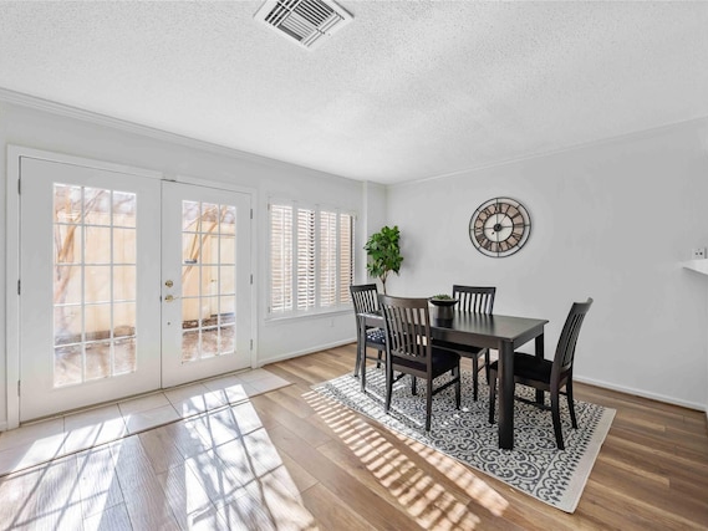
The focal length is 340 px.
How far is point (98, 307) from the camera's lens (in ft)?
9.57

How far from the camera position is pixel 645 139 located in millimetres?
3153

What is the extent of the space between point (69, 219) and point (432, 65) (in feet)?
10.1

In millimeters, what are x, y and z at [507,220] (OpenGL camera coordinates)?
(1866, 546, -4082)

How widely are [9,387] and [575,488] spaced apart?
155 inches

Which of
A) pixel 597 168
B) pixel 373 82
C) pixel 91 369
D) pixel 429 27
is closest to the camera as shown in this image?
pixel 429 27

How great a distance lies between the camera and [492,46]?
1949mm

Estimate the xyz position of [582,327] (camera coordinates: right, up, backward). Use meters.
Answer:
(2.39, -0.65, -3.49)

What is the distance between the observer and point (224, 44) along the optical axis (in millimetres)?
1946

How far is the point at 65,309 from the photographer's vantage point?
109 inches

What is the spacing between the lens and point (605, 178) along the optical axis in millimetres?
3376

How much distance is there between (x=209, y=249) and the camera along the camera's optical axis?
142 inches

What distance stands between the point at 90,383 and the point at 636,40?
15.0 feet

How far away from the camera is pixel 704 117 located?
286 centimetres

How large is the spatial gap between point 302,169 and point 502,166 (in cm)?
253

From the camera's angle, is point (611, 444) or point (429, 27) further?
point (611, 444)

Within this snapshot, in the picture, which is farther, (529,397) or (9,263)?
(529,397)

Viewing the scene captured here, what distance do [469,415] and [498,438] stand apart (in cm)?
38

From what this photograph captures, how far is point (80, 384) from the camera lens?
283 centimetres

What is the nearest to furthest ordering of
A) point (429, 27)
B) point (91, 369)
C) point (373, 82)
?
point (429, 27) < point (373, 82) < point (91, 369)

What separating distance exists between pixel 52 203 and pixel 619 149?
5100mm

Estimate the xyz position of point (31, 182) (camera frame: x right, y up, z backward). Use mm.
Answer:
(-2509, 649, -2614)

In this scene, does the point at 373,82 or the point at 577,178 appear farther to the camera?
the point at 577,178
